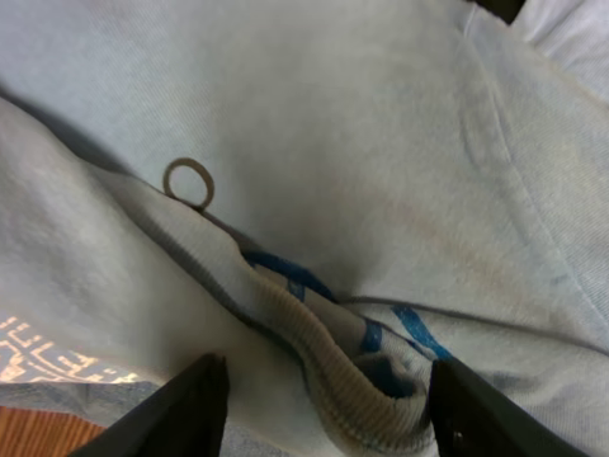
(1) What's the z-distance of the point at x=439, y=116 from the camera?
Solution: Roughly 12.0 cm from the viewpoint.
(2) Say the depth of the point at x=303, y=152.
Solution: Maybe 11.5 cm.
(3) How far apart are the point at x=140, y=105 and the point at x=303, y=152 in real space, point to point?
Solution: Somewhere around 4.5 cm.
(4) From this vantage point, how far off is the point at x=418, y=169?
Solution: Estimated at 12.0 cm.
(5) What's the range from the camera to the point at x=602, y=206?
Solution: It's 11.9 cm away.
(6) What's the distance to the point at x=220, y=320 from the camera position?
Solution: The depth is 10.9 cm.
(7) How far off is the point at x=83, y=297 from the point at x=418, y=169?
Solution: 9.5 cm or so.
